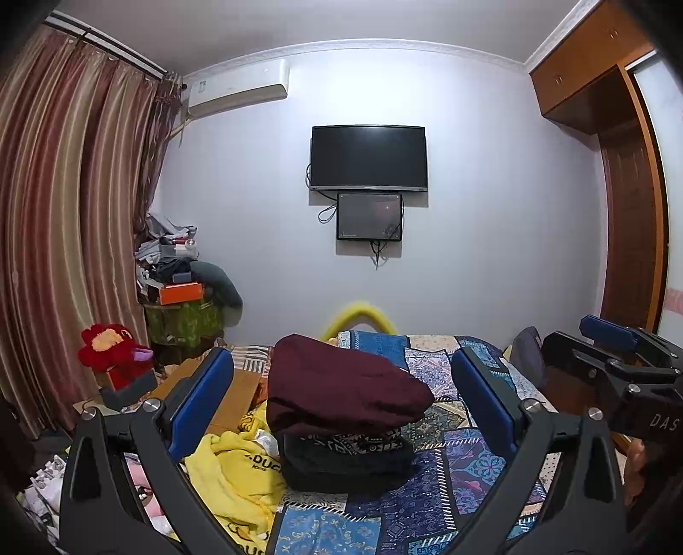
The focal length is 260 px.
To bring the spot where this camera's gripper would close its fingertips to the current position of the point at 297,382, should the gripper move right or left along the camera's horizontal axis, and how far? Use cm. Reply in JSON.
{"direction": "left", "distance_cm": 6.7}

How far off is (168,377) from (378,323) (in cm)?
122.0

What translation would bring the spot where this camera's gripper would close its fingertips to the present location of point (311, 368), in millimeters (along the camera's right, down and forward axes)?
(-51, 122, 295)

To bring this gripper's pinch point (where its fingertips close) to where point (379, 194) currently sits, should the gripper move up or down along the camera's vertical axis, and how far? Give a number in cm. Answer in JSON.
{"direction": "up", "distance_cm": 50.2}

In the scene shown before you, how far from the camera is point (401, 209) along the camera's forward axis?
4.785 ft

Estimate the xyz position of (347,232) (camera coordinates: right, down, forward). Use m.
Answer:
(0.029, -0.252, 1.508)

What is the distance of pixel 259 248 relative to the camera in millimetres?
1633

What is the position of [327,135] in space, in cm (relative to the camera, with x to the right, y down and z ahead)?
(-8.8, -84.5, 142.3)

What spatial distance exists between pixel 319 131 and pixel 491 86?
132.8 centimetres

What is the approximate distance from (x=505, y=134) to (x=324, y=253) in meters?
1.512

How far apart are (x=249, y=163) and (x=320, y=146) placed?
0.498 m

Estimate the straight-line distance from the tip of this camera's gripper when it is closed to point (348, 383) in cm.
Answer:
28.2

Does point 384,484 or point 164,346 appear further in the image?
point 164,346

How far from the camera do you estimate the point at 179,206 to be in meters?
1.646

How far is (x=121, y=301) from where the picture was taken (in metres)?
1.199

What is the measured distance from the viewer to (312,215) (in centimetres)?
157.2

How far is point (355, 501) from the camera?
331mm

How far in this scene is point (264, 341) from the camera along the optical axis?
67.91 inches

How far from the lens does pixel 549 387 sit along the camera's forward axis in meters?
1.291

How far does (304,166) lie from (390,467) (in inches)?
62.10

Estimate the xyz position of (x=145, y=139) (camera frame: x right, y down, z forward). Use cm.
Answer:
(-143.7, -99.6, 132.2)

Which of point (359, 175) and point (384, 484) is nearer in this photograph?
point (384, 484)

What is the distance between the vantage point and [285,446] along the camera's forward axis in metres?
0.368

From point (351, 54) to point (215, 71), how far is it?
103.0 cm

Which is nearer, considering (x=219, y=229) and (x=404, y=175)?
(x=404, y=175)
